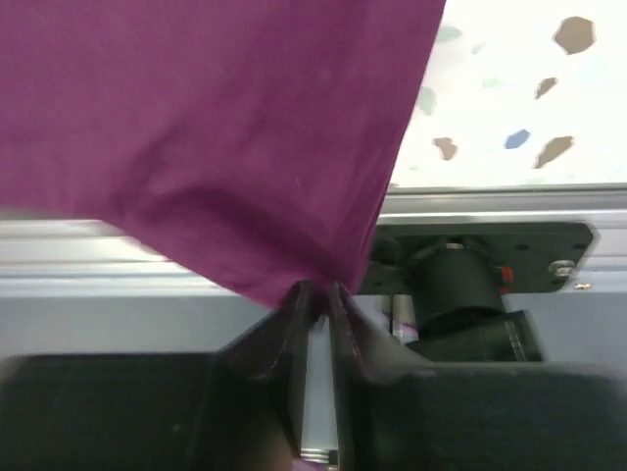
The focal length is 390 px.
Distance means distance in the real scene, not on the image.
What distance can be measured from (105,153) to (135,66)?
0.063 m

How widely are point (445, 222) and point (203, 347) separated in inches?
11.21

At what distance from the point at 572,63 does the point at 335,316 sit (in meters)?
0.189

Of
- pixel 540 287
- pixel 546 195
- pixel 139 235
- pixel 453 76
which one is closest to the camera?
pixel 453 76

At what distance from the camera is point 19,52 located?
19.8cm

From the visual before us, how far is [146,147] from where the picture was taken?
23.2 centimetres

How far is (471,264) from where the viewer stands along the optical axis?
0.862 feet

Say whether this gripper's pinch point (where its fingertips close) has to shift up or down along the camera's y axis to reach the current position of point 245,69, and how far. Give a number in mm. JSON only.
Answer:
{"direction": "up", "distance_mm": 107}

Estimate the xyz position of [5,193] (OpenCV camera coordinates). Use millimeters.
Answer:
(-214, -32, 258)

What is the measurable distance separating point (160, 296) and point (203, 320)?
0.156 ft

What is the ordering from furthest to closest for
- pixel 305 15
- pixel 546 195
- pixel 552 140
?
pixel 546 195 → pixel 552 140 → pixel 305 15

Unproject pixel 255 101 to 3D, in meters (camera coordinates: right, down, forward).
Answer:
(-0.036, -0.077, 0.211)

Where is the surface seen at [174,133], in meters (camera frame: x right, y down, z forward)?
(-0.086, -0.063, 0.225)

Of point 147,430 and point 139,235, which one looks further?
point 139,235

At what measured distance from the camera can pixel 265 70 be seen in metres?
0.198

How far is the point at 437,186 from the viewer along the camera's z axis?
0.252 m

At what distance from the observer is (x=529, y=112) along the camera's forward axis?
213mm

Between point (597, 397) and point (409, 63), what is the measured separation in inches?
7.49

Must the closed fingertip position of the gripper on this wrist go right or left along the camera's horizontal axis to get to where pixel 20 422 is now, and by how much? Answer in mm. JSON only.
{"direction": "left", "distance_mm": 23}

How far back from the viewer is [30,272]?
1.078 feet

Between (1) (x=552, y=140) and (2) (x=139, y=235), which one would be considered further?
(2) (x=139, y=235)

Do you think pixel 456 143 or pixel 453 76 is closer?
pixel 453 76

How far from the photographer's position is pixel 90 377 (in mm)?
33

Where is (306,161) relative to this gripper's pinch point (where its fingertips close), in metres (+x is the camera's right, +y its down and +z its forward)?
(-0.008, -0.066, 0.083)

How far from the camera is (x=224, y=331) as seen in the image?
0.384 m

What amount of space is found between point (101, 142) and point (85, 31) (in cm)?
6.4

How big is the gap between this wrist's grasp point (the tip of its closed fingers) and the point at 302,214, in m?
0.105
